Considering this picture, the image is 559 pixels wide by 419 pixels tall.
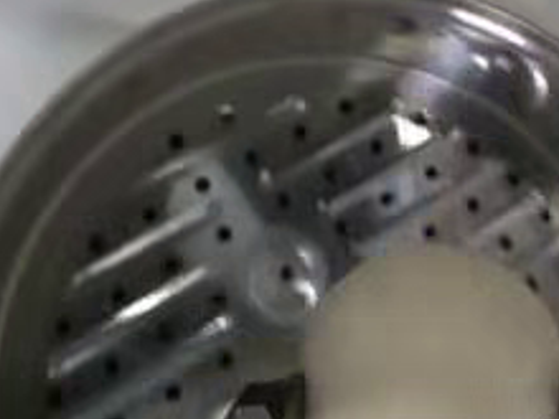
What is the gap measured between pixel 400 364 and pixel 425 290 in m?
0.022

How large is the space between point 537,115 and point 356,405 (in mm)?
168

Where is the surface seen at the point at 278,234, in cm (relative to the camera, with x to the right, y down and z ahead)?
(0.1, 1.1, 35.9)

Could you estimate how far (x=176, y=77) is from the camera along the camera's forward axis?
0.326 m

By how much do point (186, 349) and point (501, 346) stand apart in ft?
0.530

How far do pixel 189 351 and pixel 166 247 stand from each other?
0.044 m

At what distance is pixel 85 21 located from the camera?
52.5 centimetres

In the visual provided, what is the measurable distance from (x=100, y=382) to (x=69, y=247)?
0.055 metres

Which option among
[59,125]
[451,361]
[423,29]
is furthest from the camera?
[423,29]

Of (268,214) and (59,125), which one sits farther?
(268,214)

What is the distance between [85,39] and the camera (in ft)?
1.717

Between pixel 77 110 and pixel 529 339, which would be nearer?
pixel 529 339

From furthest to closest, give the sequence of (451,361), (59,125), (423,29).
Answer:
(423,29) > (59,125) > (451,361)

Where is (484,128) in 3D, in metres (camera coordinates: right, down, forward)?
(0.090, -0.035, 0.354)

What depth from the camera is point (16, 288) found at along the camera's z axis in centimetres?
32.1

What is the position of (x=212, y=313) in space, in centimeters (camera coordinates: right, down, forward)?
(-2.6, 4.3, 35.3)

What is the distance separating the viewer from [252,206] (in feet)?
1.181

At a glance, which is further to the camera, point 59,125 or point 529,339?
point 59,125

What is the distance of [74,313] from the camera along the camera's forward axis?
13.71 inches

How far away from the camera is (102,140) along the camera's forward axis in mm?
325

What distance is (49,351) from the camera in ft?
1.129

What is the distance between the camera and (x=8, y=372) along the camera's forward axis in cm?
32.2
